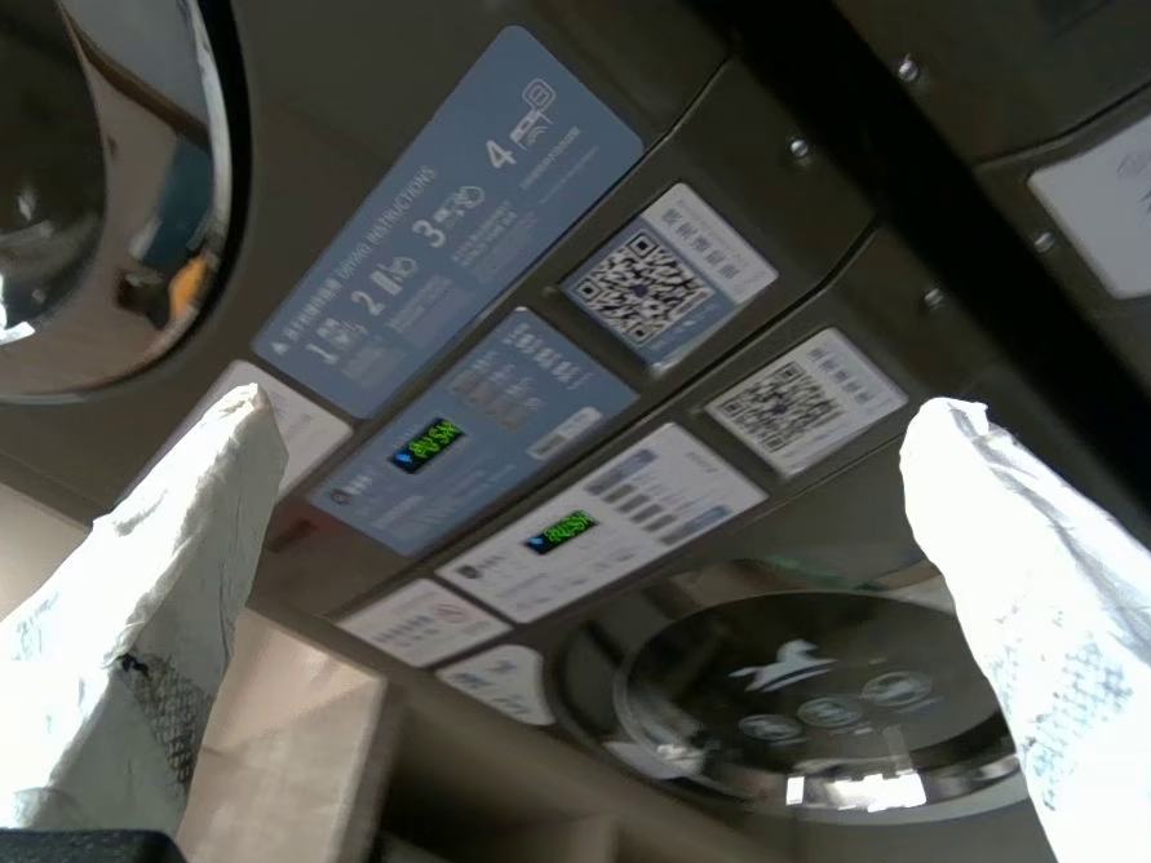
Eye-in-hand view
gripper aperture needed for the blue label at column 519, row 153?
A: 17 cm B: 29 cm C: 10 cm
C
Which one is more distant from the lens: the blue label at column 519, row 153 or the green display at column 565, row 531?
A: the blue label B: the green display
B
